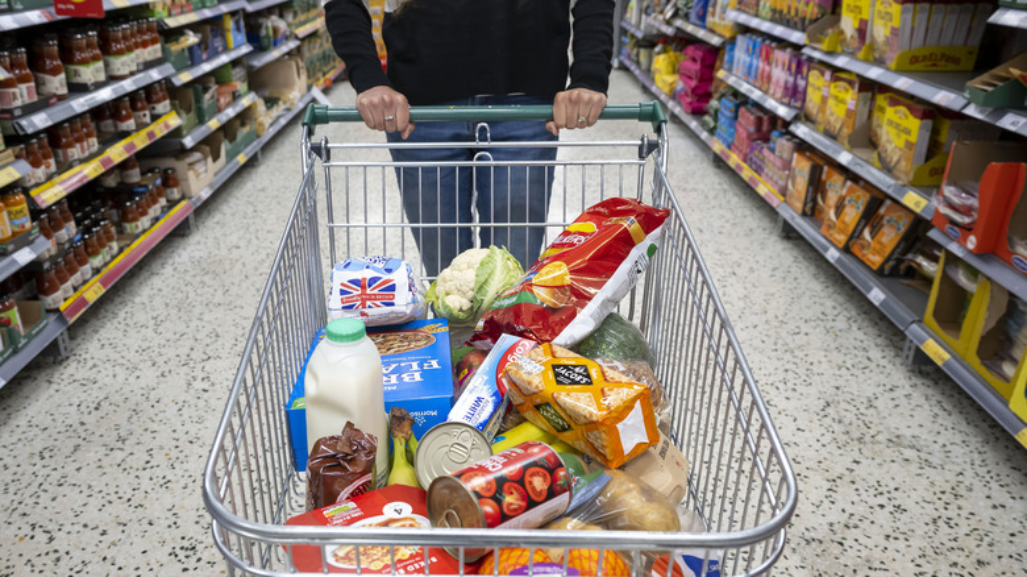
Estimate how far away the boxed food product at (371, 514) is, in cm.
87.0
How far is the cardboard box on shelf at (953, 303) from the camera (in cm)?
247.9
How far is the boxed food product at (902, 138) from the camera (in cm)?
265.8
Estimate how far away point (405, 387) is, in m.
1.17
